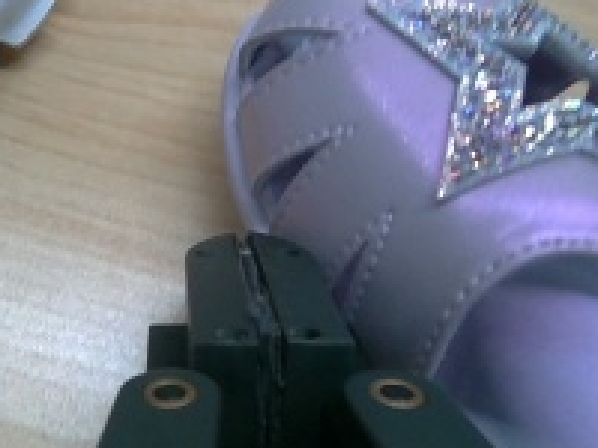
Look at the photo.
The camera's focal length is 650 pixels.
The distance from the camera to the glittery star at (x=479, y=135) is 8.9 cm.
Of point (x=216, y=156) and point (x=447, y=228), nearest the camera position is point (x=447, y=228).
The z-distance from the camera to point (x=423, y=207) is 8.7 cm.
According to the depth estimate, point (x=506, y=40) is 9.9 cm from the camera.
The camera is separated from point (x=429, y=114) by 9.1 cm.
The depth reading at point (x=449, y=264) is 8.5 cm.
